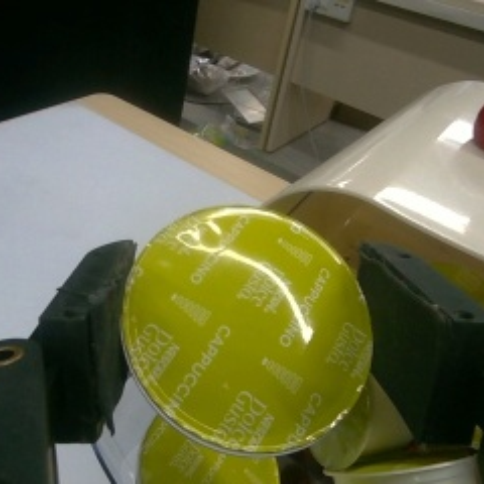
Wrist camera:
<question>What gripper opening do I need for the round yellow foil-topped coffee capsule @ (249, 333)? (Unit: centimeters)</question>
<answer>5.0 centimeters</answer>
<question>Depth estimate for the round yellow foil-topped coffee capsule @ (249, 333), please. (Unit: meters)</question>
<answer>0.085 meters</answer>
